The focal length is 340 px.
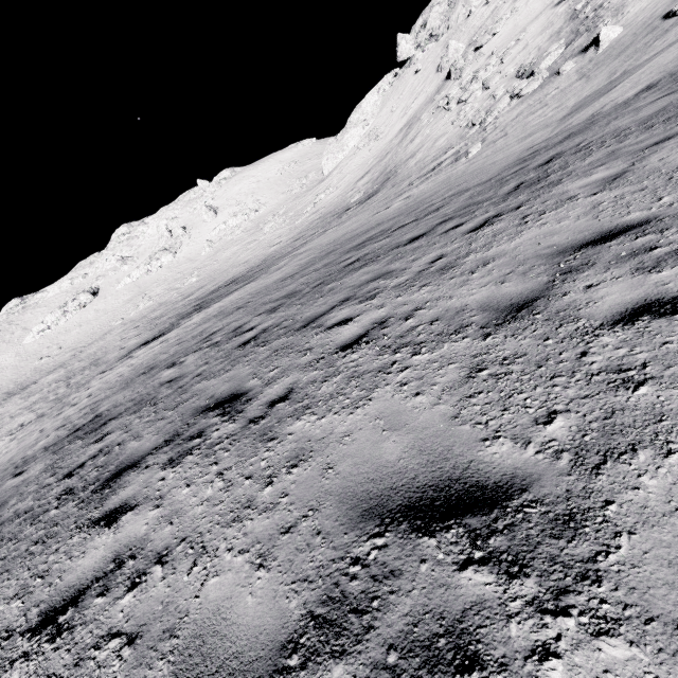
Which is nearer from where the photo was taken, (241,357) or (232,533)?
(232,533)

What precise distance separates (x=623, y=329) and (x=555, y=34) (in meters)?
28.1

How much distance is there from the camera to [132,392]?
9.89 m

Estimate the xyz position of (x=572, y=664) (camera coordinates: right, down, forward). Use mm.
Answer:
(910, 1270, 1321)

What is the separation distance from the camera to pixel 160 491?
3939mm

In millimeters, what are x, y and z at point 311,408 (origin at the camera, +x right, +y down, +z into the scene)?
(-315, 810, 3959)

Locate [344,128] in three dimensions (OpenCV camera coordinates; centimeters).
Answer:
(89, -3228, 5203)

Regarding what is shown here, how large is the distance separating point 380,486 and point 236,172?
77501 millimetres

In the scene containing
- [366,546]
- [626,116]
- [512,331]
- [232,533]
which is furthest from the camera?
[626,116]

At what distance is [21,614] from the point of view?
321 cm

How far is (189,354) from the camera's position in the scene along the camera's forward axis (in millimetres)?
10562

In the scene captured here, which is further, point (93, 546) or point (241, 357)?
point (241, 357)

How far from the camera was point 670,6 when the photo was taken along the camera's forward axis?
13.6 meters

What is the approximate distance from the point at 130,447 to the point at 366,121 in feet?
179

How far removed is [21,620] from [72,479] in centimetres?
326

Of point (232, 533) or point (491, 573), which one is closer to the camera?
point (491, 573)

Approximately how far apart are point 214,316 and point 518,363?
14.9 m

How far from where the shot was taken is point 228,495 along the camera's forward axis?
3273 millimetres

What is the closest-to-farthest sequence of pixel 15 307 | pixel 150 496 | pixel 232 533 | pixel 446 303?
pixel 232 533 < pixel 150 496 < pixel 446 303 < pixel 15 307

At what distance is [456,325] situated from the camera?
4.06 meters

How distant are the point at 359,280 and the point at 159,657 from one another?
701 cm

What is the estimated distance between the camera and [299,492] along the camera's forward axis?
286 centimetres

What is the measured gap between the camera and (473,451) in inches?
94.2
